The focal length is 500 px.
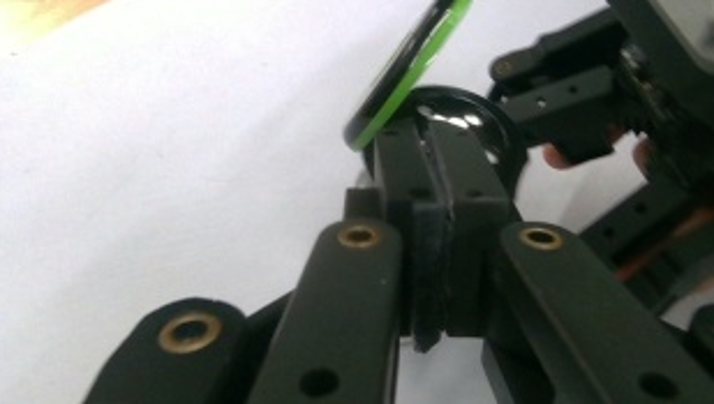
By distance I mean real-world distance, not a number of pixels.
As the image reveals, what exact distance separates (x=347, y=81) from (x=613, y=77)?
15.5 centimetres

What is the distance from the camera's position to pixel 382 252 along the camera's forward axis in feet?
0.251

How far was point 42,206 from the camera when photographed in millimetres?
220

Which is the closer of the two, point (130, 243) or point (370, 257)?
point (370, 257)

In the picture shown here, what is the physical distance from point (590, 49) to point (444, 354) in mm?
124

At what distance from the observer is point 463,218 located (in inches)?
3.35

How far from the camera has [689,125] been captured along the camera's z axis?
4.93 inches

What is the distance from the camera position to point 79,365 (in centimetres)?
18.6

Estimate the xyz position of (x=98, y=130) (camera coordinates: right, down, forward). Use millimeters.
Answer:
(-121, -34, 244)

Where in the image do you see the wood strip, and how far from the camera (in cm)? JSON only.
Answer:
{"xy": [24, 26], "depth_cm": 30.3}

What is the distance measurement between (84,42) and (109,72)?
2.7 cm

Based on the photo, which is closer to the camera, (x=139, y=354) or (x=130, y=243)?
(x=139, y=354)

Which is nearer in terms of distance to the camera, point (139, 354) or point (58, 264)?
point (139, 354)

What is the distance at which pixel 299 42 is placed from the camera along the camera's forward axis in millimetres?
288

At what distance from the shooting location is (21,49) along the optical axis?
0.267m

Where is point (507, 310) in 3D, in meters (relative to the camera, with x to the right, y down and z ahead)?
(0.025, 0.018, 0.080)

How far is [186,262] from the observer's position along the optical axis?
0.211 m

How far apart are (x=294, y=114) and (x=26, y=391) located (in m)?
0.160
